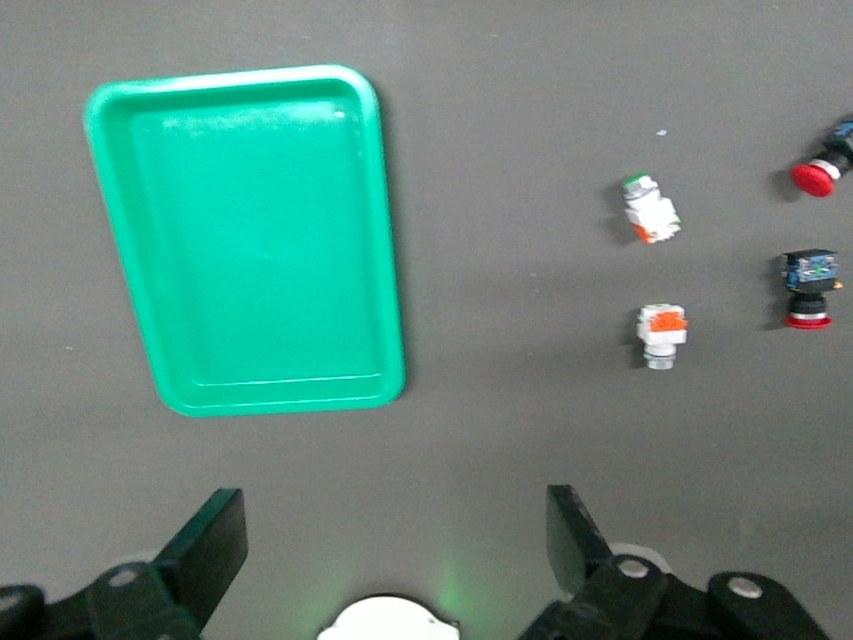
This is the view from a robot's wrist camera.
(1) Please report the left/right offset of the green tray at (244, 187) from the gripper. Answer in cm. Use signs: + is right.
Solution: -17.1
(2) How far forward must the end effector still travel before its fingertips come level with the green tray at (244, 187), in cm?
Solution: 35.2
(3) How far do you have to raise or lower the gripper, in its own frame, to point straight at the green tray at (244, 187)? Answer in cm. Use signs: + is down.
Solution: -16.7
